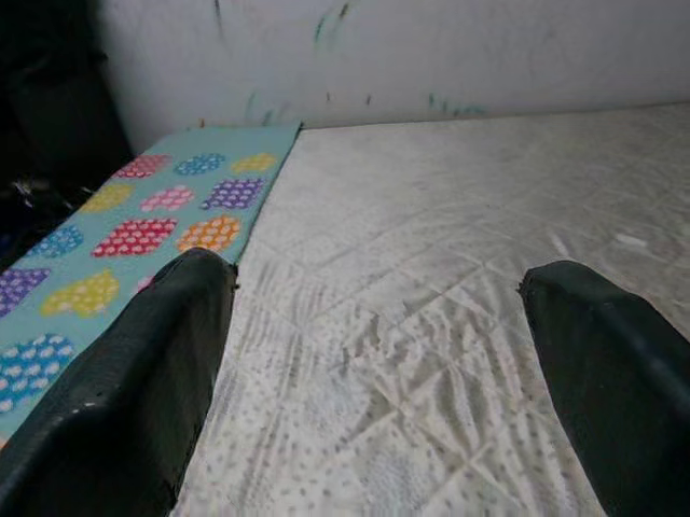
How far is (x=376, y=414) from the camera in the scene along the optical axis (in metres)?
0.489

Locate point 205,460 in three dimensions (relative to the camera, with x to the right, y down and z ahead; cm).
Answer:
(-14.9, 21.9, 46.2)

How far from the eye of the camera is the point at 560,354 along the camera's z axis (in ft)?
0.289

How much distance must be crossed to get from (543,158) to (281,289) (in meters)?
0.680

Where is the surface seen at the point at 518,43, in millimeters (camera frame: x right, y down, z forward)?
(457, -561, 1166)

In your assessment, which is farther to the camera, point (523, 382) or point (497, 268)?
point (497, 268)

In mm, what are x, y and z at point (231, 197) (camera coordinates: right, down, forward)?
(-252, -123, 959)

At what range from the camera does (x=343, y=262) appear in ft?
2.405

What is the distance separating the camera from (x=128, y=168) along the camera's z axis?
1.142m

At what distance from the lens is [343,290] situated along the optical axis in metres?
0.672

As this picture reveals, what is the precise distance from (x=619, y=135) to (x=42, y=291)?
1271mm

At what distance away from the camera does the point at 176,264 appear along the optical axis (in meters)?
0.087

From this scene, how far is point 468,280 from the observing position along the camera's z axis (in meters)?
0.662

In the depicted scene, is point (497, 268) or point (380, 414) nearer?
point (380, 414)

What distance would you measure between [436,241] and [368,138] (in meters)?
0.540

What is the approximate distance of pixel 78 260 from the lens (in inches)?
31.89

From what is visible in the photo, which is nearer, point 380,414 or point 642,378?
point 642,378

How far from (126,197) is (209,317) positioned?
1.046 metres

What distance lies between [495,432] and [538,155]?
2.443ft

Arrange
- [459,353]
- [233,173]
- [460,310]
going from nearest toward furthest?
[459,353] < [460,310] < [233,173]

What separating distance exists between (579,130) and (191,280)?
1.236m

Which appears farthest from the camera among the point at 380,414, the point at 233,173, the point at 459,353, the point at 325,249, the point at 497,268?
the point at 233,173

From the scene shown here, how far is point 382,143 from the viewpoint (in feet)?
3.775
